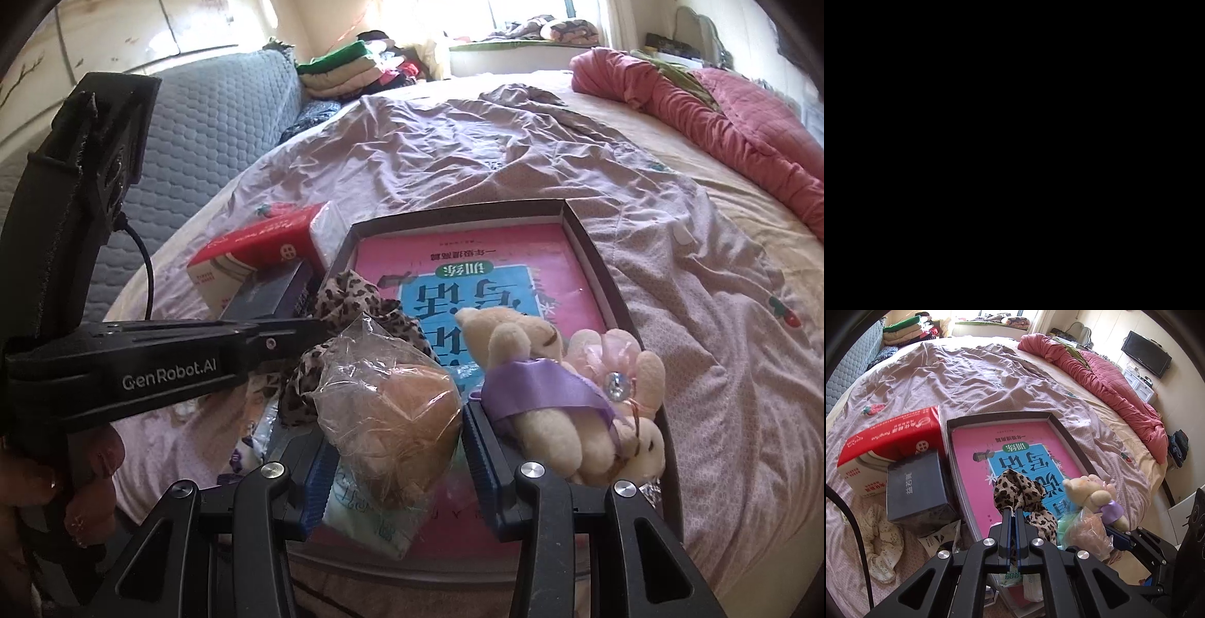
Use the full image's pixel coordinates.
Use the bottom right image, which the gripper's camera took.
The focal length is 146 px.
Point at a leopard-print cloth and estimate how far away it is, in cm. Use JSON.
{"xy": [1016, 490], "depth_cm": 12.8}
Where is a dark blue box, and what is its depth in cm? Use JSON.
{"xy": [918, 485], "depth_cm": 12.6}
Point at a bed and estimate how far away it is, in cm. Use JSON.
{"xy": [968, 381], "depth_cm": 35.6}
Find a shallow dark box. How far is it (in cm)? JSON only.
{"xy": [1060, 429], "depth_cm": 28.6}
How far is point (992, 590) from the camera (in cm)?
11.9
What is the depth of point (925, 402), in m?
0.275
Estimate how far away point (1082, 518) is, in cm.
12.0
